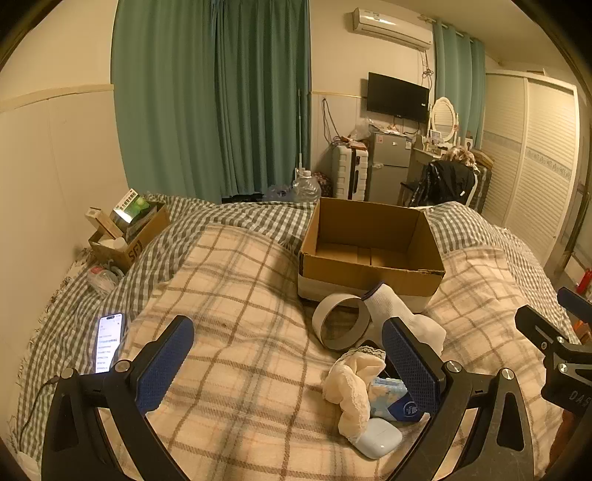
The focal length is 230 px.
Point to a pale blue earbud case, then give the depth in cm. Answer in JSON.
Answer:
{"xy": [377, 439], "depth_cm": 14.8}

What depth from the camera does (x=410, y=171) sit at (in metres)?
1.946

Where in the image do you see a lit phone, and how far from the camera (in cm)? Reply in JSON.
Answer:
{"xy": [109, 342], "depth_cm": 29.9}

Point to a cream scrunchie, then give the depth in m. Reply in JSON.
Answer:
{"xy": [352, 389], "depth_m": 0.176}

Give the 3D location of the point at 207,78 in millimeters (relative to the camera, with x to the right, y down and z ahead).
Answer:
(-718, -1568, 1508)

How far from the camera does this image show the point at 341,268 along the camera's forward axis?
11.91 inches

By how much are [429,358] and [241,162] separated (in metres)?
2.473

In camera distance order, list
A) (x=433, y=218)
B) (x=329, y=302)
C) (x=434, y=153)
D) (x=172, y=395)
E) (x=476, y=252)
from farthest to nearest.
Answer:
(x=434, y=153)
(x=433, y=218)
(x=476, y=252)
(x=329, y=302)
(x=172, y=395)

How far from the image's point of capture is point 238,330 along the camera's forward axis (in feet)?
0.856

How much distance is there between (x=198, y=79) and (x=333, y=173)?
4.960ft

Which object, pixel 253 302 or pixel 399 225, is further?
pixel 399 225

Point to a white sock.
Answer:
(403, 315)

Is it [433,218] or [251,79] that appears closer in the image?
[433,218]

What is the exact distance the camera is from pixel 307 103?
75.25 inches

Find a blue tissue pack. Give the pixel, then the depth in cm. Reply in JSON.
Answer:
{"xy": [392, 403], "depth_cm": 17.7}

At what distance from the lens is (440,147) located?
1.834m

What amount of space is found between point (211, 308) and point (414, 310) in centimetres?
30.8

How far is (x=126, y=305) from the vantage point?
360 mm

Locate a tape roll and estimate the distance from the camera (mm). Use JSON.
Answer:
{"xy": [340, 322], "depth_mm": 345}

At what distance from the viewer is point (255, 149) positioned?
86.71 inches

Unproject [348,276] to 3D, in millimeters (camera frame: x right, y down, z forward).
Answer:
(86, 33, 307)

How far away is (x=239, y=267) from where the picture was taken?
35.9cm

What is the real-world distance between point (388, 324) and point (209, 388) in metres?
0.177
